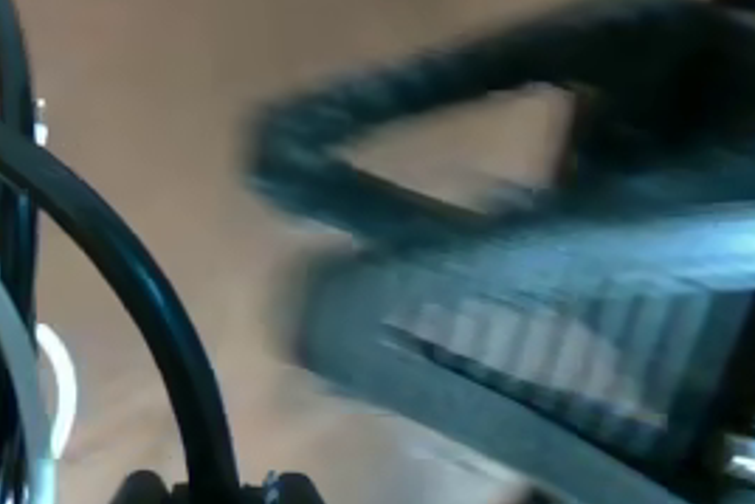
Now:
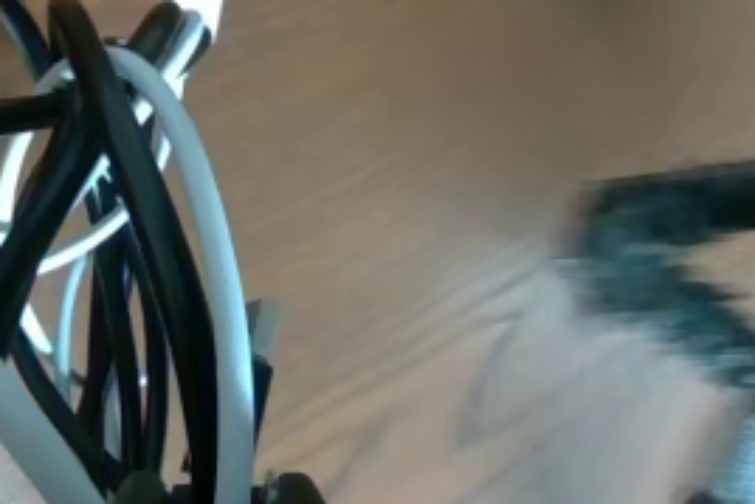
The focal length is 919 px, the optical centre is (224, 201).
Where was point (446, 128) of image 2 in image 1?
[216, 108]
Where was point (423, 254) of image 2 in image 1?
[210, 230]
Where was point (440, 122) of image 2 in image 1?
[209, 103]
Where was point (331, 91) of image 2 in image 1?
[81, 80]
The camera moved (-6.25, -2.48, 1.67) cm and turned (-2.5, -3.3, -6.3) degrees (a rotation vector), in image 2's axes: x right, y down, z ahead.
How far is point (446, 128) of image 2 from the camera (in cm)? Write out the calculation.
In image 1: (216, 108)
Lens distortion: small
With the camera's turn undone = (216, 108) rotated by (2.5, 3.3, 6.3) degrees = (282, 70)
Disparity in x = 282 - 446 = -164 px
Pixels from centre = 282 - 224 = 58 px
Depth = (focal length * move right - pixels from centre * move ahead) / disparity = (919 * (-6.25) - 58 * 1.67) / (-164) = (-5743.75 - 96.86) / (-164) = -5840.61 / (-164) = 35.6 cm
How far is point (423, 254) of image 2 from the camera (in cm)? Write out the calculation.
In image 1: (210, 230)
Lens distortion: small
With the camera's turn undone = (210, 230) rotated by (2.5, 3.3, 6.3) degrees = (262, 191)
Disparity in x = 262 - 423 = -161 px
Pixels from centre = 262 - 224 = 38 px
Depth = (focal length * move right - pixels from centre * move ahead) / disparity = (919 * (-6.25) - 38 * 1.67) / (-161) = (-5743.75 - 63.46) / (-161) = -5807.21 / (-161) = 36.1 cm
